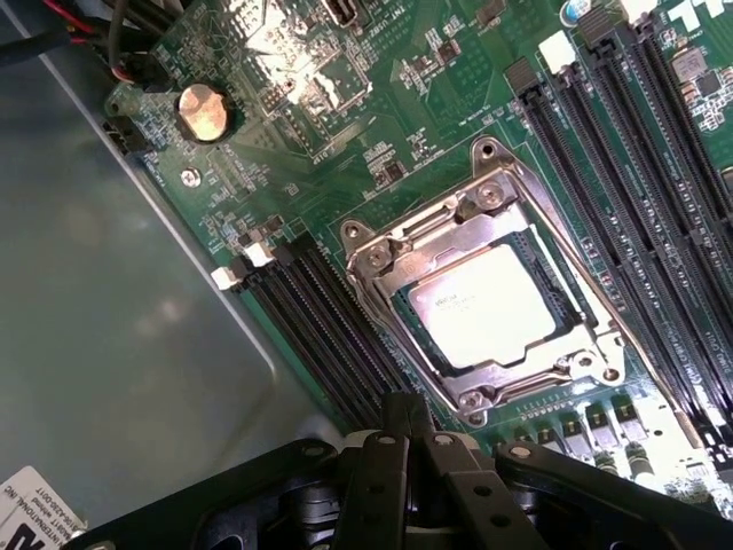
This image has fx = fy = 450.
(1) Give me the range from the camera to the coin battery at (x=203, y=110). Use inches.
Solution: approximately 6.4 in
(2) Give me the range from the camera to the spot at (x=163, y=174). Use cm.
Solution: approximately 18.4 cm
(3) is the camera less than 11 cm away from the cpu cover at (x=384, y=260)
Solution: no
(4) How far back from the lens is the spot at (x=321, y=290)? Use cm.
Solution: approximately 18.2 cm
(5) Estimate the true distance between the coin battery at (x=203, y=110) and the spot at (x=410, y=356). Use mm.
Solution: approximately 121 mm
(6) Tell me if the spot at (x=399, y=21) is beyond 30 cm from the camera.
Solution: no
